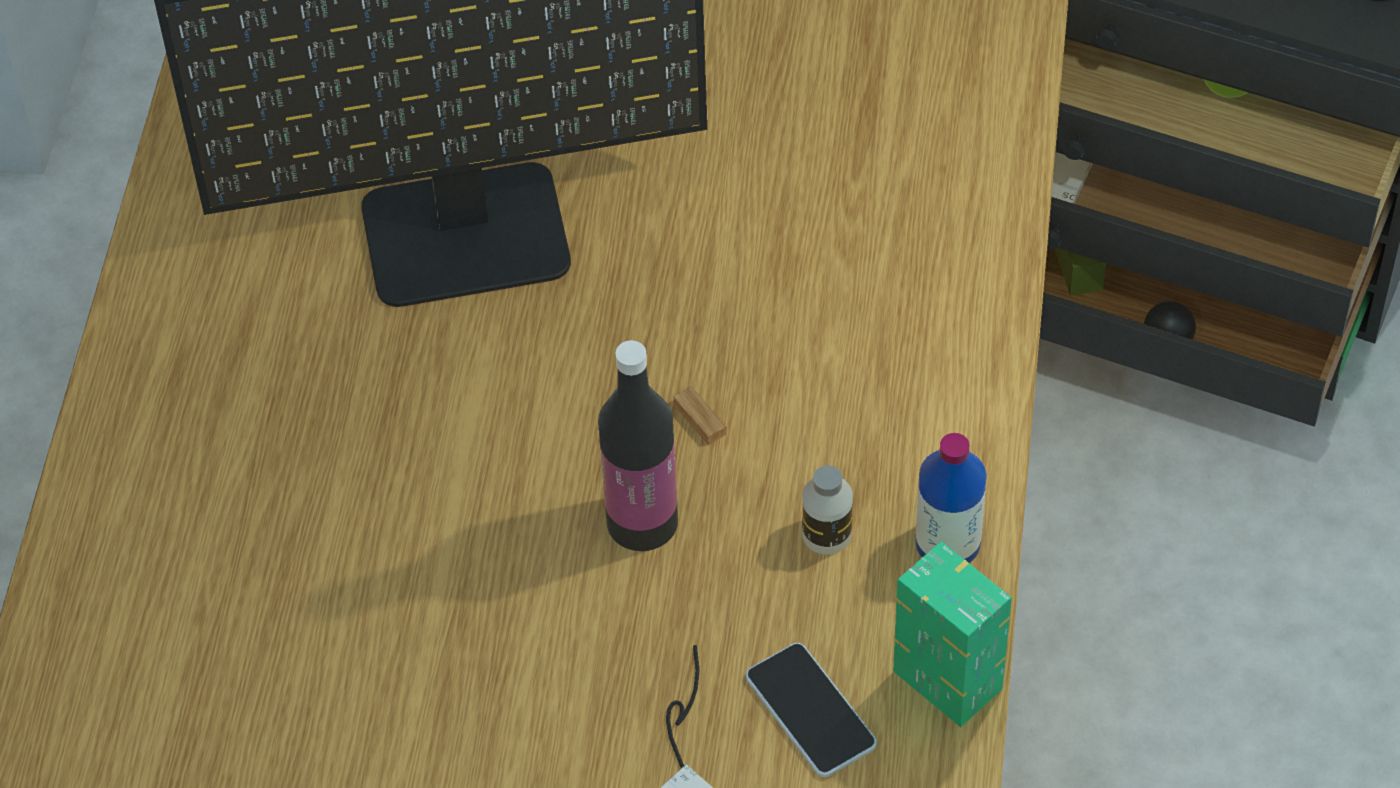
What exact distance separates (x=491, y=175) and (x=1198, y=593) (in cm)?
108.8

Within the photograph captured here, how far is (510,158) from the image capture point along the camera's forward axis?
142.30 inches

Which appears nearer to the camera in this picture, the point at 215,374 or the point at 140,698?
the point at 140,698

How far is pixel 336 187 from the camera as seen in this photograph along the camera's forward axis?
11.795 ft

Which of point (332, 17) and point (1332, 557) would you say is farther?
point (1332, 557)

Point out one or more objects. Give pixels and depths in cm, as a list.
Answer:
- phone (811, 710): 333.5 cm
- bottle (638, 457): 332.0 cm

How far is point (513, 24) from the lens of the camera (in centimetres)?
344.1

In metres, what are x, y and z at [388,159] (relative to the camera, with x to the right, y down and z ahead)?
(-0.338, -0.255, 3.574)

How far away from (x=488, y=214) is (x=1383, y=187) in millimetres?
1127

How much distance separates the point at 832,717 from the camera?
333.0cm

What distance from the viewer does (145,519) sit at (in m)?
3.50

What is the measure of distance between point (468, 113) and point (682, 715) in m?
0.70

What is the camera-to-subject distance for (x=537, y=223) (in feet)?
12.17

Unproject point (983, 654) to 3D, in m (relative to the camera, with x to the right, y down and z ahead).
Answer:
(0.280, 0.257, 3.248)

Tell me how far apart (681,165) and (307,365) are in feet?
1.62

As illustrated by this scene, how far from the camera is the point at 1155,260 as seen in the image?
13.629 feet

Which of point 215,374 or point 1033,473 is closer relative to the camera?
point 215,374

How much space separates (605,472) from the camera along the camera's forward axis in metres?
3.38
